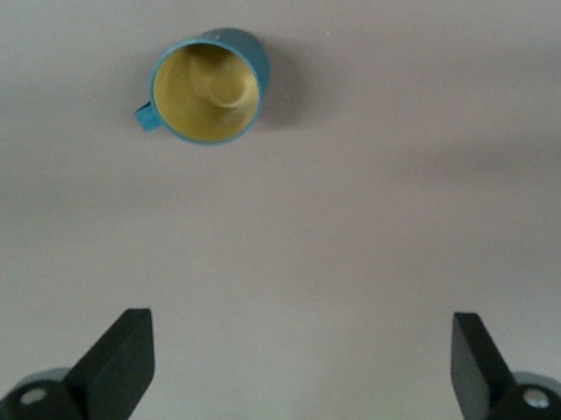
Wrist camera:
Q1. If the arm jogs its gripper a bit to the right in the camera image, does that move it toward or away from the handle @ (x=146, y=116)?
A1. Away from.

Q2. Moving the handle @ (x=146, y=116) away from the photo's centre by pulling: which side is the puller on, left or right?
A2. Left.

